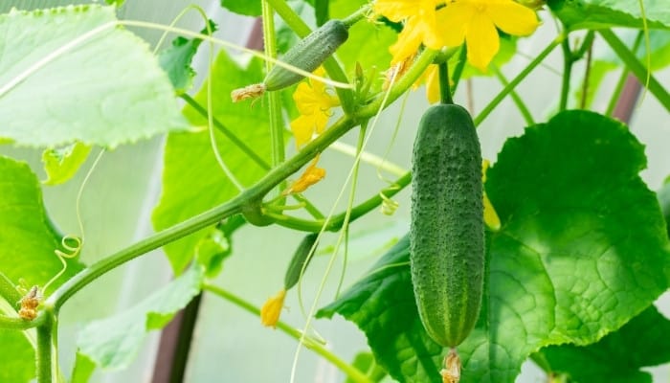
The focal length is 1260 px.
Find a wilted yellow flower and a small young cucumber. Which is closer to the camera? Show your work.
Wilted yellow flower: pixel (311, 109), depth ≈ 62.1 cm
Small young cucumber: pixel (446, 223), depth ≈ 56.1 cm
Depths: 56.1 < 62.1
Closer: small young cucumber
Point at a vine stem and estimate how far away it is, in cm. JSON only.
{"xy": [247, 193], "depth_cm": 58.1}
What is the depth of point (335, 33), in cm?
55.1
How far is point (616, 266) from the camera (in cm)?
65.1
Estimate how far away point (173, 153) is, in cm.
93.0
